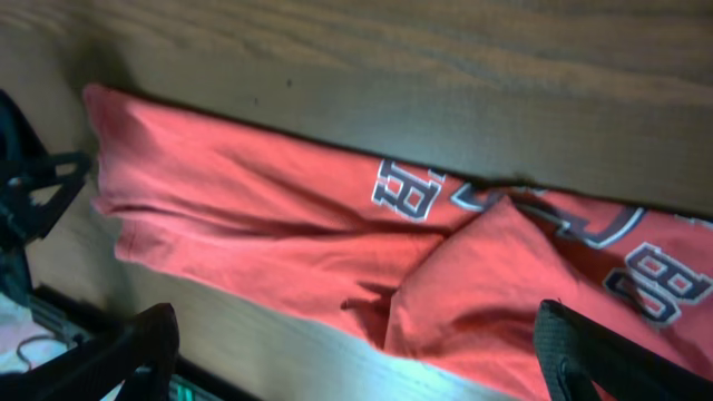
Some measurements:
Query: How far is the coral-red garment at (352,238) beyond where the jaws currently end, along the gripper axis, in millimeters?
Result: Counting only the direction the gripper points, the coral-red garment at (352,238) is ahead of the jaw tips by 177mm.
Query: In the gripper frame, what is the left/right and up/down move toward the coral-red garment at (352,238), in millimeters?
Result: The sideways and vertical offset from the gripper's axis to the coral-red garment at (352,238) is 2mm to the left and 77mm down.
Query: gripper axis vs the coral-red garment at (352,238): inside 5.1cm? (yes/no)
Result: no
